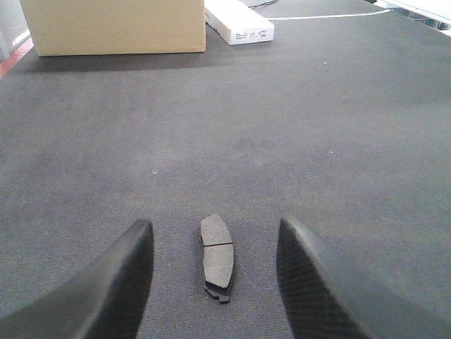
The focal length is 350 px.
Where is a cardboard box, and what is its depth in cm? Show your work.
Location: (66, 27)
Opposite edges: (29, 27), (204, 27)
Size in pixels = 204 − 29 = 175 px
True size ≈ 45.2 cm
Depth = focal length × true size / size in pixels = 350 × 45.2 / 175 = 90.4 cm
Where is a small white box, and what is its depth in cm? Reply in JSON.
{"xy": [238, 25], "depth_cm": 104.4}
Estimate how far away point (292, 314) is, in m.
0.107
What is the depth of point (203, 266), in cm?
36.5
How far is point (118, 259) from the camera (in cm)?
8.7
